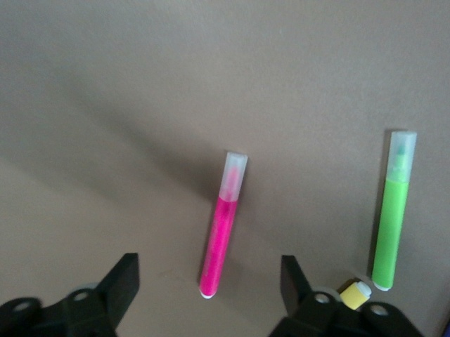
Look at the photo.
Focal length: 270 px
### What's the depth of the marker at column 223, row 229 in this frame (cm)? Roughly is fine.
22 cm

